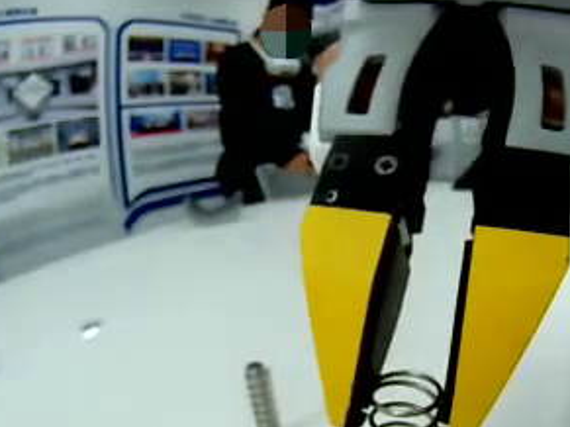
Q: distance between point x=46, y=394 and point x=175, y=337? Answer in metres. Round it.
0.15
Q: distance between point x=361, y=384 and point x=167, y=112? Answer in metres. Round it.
2.57
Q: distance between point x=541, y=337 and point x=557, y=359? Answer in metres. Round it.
0.04
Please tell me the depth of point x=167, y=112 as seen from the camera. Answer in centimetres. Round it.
245
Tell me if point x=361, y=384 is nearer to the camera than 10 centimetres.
yes
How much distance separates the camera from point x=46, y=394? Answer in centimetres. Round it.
32
